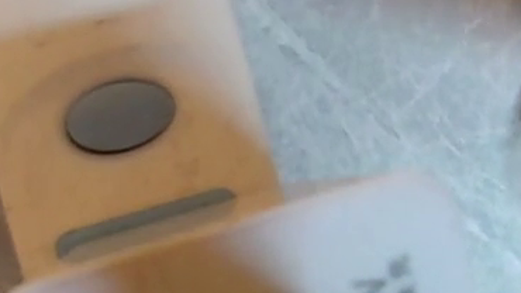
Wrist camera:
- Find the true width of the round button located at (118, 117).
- 1.3 cm
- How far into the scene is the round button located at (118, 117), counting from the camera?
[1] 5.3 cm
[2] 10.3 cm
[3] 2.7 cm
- [2]
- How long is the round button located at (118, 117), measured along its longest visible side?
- 1.9 cm
